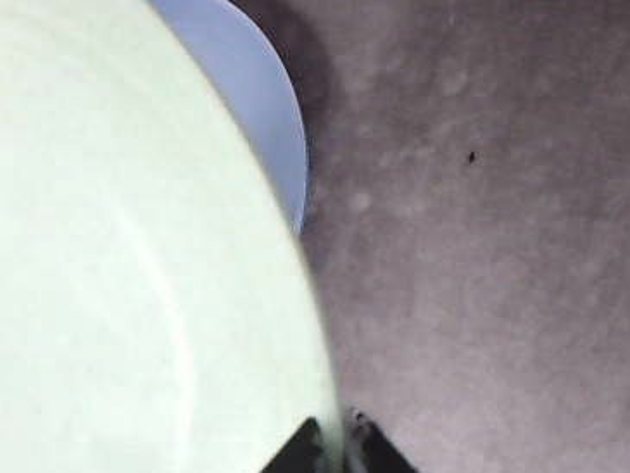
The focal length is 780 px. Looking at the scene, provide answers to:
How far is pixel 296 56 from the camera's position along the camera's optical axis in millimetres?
387

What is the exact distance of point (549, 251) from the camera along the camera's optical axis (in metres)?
0.318

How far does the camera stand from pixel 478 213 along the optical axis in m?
0.334

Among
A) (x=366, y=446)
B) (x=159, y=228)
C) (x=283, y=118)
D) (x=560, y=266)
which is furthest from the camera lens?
(x=283, y=118)

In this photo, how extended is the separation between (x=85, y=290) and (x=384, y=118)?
21.7cm

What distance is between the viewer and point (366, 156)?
1.193 feet

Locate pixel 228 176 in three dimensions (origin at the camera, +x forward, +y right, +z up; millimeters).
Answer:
(144, -16, 11)

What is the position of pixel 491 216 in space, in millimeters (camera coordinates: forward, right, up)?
(332, 75, 9)

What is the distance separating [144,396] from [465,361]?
0.196 metres

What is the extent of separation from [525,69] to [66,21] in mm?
224

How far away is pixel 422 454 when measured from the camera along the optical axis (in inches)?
13.38

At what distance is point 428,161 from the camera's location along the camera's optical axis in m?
0.348

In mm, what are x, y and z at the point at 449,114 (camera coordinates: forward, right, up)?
(344, 59, 53)

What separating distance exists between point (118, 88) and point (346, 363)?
23.3cm

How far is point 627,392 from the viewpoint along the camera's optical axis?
0.981 feet

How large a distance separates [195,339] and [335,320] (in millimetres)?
211

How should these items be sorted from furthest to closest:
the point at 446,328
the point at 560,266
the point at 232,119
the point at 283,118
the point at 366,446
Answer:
the point at 283,118 > the point at 446,328 > the point at 560,266 > the point at 232,119 > the point at 366,446

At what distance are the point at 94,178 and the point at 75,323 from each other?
0.109 feet

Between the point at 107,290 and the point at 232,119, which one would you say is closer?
the point at 232,119

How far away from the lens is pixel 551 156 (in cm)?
32.0

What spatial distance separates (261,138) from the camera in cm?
38.0

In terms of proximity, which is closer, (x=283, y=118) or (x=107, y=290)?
(x=107, y=290)
